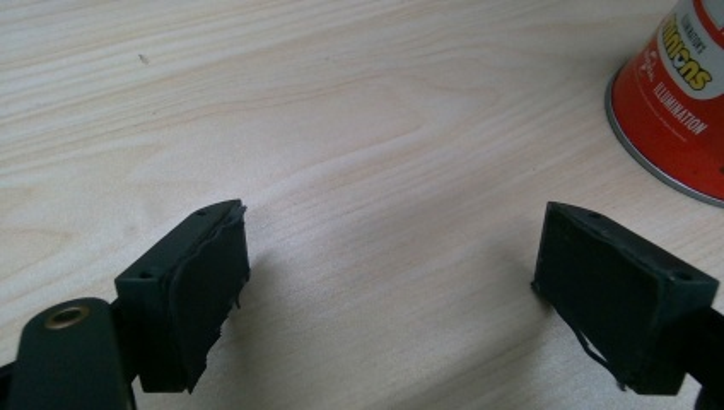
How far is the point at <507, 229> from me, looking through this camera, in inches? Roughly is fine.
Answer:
4 inches
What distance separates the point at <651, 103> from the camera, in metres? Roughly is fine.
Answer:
0.11 metres
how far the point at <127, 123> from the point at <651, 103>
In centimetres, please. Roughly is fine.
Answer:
17 centimetres
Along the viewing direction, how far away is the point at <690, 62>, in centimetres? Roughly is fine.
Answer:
10 centimetres
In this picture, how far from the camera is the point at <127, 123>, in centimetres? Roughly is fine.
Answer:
13 centimetres
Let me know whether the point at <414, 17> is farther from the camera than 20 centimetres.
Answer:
no
